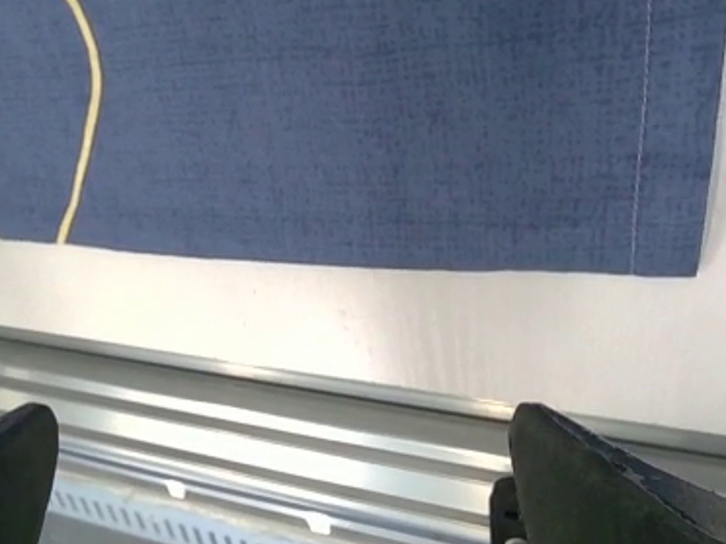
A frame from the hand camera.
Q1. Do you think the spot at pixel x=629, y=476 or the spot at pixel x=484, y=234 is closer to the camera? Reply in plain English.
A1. Of the two, the spot at pixel x=629, y=476 and the spot at pixel x=484, y=234, the one nearest the camera is the spot at pixel x=629, y=476.

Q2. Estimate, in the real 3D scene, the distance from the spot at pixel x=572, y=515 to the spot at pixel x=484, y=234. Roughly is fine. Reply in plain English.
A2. The distance separating the spot at pixel x=572, y=515 and the spot at pixel x=484, y=234 is roughly 17 centimeters.

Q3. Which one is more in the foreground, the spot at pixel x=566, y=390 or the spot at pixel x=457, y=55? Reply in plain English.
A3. Between the spot at pixel x=566, y=390 and the spot at pixel x=457, y=55, the one more in the foreground is the spot at pixel x=457, y=55.

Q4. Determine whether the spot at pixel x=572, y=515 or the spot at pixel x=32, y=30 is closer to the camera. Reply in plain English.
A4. Of the spot at pixel x=572, y=515 and the spot at pixel x=32, y=30, the camera is closer to the spot at pixel x=572, y=515.

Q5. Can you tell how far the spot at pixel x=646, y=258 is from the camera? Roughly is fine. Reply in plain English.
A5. The z-distance from the camera to the spot at pixel x=646, y=258 is 26 centimeters.

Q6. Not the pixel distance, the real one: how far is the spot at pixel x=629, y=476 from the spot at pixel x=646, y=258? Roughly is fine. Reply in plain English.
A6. Between the spot at pixel x=629, y=476 and the spot at pixel x=646, y=258, the distance is 17 centimeters.

